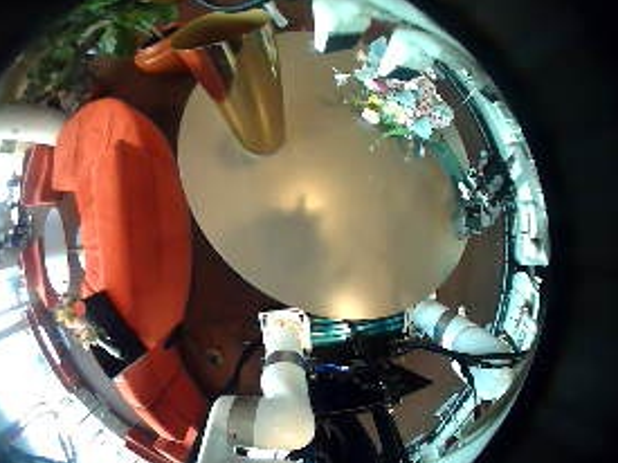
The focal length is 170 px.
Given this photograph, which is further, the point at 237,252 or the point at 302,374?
the point at 237,252

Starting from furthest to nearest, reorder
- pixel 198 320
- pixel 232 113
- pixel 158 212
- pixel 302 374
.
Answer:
1. pixel 198 320
2. pixel 158 212
3. pixel 302 374
4. pixel 232 113

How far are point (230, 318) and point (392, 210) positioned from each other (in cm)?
115.8

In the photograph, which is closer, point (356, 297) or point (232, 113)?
point (232, 113)

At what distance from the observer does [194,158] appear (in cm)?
33.0

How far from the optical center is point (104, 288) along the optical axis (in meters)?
0.348

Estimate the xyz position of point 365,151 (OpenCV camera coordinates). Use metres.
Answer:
(0.140, -0.186, 0.393)

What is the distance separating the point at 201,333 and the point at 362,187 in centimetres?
141.1

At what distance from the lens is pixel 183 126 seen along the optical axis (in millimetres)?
321

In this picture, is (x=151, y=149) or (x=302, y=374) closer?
(x=302, y=374)

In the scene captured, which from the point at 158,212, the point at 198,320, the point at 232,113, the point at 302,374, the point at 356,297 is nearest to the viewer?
the point at 232,113

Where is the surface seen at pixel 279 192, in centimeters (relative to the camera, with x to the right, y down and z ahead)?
(-5.9, -8.6, 36.3)

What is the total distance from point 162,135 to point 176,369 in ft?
6.689

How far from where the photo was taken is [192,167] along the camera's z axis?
0.329 meters

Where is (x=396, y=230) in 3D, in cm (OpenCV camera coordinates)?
(21.1, -0.8, 40.5)

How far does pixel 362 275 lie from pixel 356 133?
0.328 meters

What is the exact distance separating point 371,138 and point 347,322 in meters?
0.490

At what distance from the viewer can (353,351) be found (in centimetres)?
45.5

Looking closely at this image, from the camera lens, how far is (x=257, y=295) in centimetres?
103.1

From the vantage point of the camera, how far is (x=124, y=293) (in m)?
0.381

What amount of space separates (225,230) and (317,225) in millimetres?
204

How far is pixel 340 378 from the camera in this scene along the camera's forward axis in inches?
15.84

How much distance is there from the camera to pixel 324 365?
0.446m
